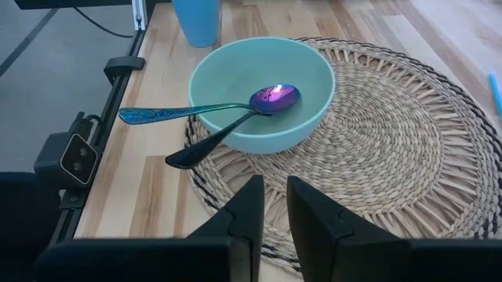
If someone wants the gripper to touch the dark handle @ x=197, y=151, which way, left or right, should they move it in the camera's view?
left
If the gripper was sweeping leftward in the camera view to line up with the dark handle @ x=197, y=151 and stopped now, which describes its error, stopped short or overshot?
stopped short
